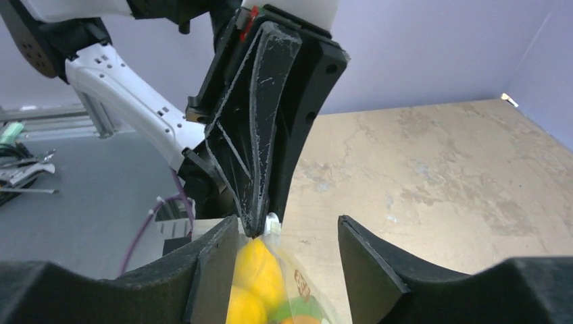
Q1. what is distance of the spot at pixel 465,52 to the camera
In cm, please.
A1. 71 cm, roughly.

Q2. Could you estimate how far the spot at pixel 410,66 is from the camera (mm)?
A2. Maybe 712 mm.

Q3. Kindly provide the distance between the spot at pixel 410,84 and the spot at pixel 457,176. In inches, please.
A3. Estimated: 11 in.

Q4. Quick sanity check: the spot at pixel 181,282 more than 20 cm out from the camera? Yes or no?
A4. No.

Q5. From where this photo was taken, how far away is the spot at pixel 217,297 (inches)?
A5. Maybe 4 in.

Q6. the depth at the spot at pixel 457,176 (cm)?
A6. 58 cm or so.

